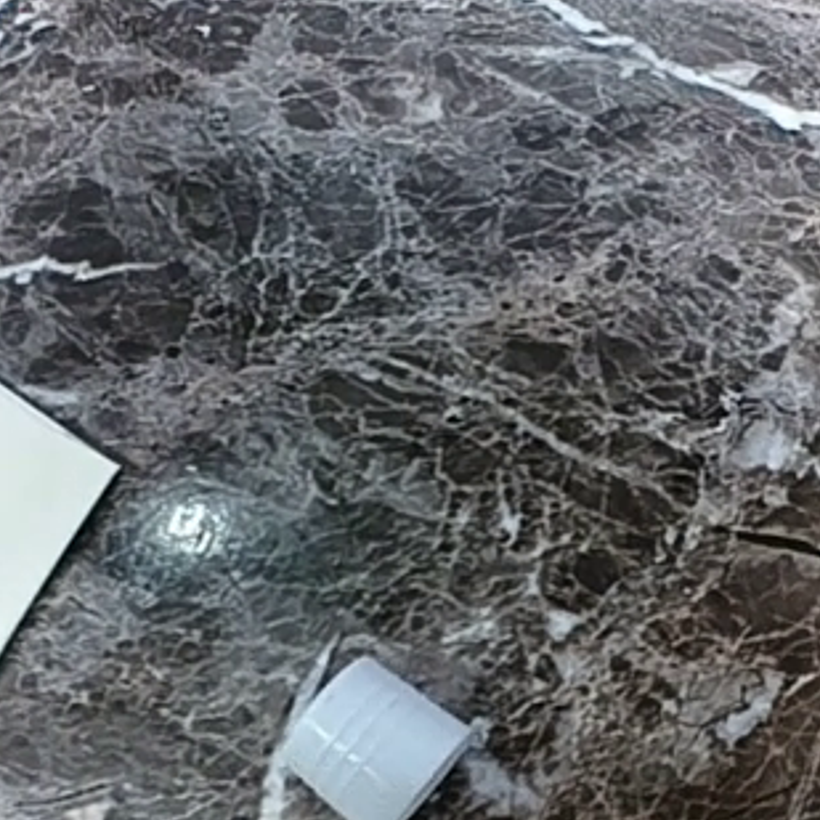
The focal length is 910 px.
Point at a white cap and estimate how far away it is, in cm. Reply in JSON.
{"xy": [370, 747], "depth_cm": 15.3}
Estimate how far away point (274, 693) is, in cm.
16.3
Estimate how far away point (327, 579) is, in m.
0.169
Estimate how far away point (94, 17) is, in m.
0.236
